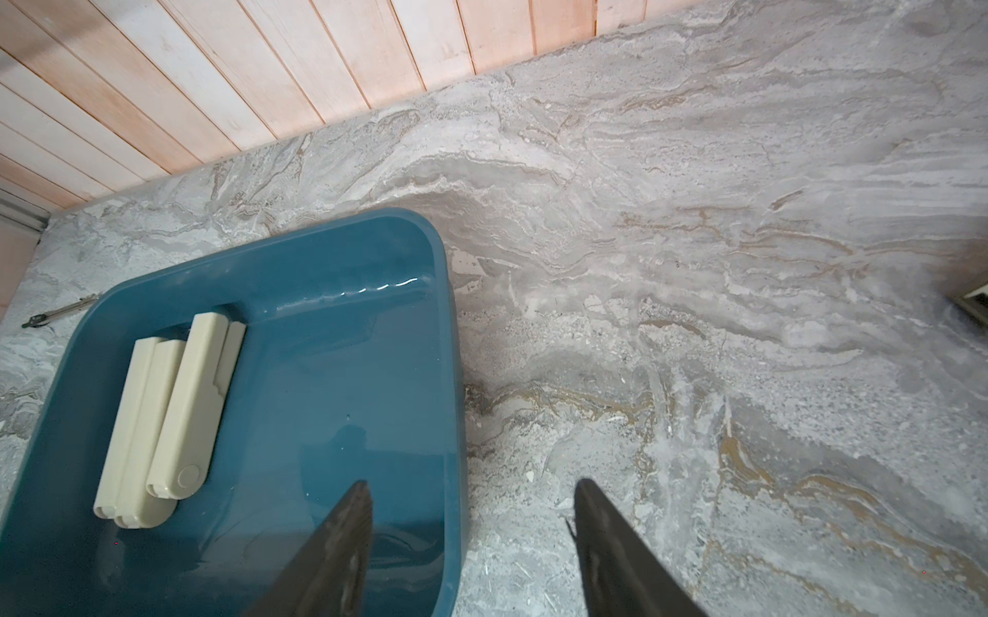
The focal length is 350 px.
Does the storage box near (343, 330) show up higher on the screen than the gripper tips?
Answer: yep
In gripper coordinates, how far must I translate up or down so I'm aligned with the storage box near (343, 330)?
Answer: 7 centimetres down
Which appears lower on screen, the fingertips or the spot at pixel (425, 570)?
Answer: the spot at pixel (425, 570)
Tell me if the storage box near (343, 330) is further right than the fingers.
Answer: nope
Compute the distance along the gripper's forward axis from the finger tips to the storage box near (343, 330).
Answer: 20 centimetres
